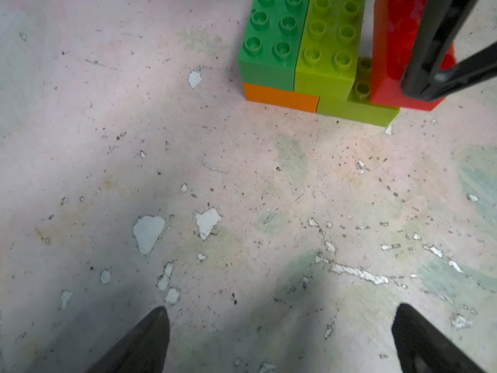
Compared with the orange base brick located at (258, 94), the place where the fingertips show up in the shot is lower.
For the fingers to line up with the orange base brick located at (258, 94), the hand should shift 0.6 in left.
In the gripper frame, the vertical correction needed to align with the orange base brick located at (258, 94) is 2.2 in up.
